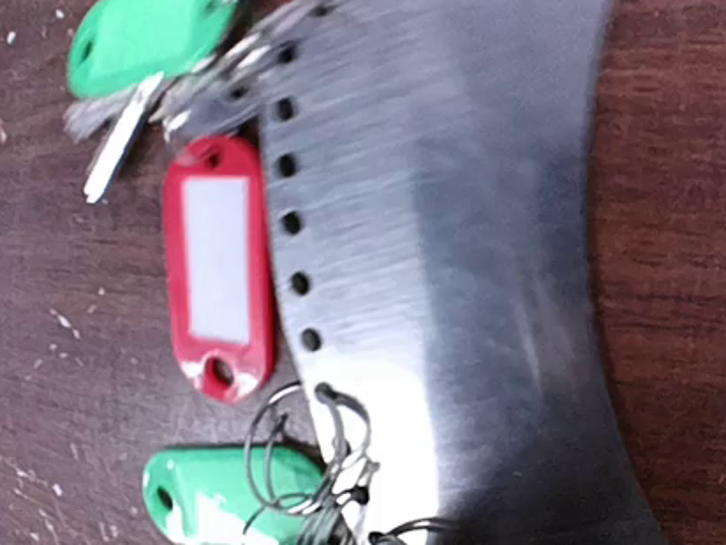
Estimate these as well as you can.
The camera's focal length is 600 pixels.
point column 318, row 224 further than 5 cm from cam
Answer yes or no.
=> Yes
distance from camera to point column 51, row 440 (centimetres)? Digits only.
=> 14.0
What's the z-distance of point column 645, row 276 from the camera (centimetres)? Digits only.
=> 8.0
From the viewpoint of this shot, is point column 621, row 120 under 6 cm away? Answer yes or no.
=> No
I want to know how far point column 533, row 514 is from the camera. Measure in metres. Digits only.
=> 0.089
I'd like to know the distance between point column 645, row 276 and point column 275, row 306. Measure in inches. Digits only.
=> 2.4
